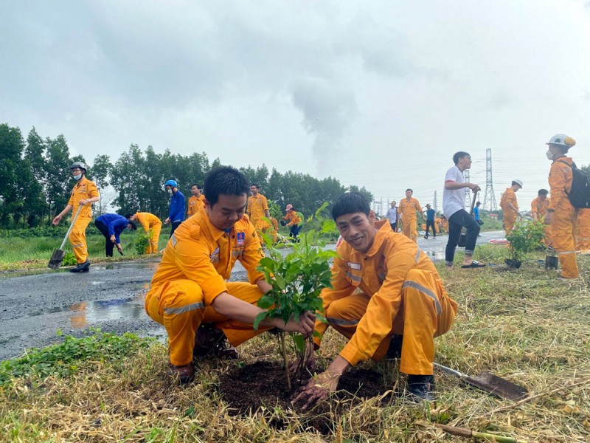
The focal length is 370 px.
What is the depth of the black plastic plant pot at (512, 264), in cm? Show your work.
Endpoints: (504, 262), (521, 262)
Real span ≈ 31.1 cm
Span in pixels = 521 − 504 = 17 px
Distance = focal length × real span / span in pixels = 370 × 31.1 / 17 = 676.9 cm
